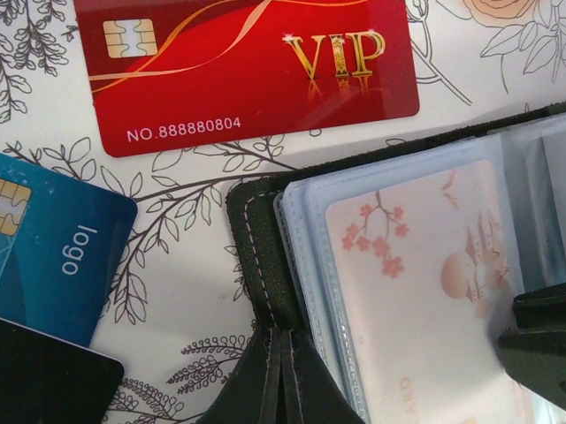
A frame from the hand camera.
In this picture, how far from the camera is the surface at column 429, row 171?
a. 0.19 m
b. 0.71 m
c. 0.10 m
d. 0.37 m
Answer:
c. 0.10 m
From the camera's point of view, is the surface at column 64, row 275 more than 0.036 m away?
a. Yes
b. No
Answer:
a. Yes
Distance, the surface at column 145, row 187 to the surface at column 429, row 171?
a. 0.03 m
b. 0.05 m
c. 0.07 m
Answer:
c. 0.07 m
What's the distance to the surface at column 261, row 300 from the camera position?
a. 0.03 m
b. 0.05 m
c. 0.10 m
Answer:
c. 0.10 m
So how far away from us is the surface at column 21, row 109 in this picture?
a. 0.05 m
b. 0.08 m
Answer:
b. 0.08 m
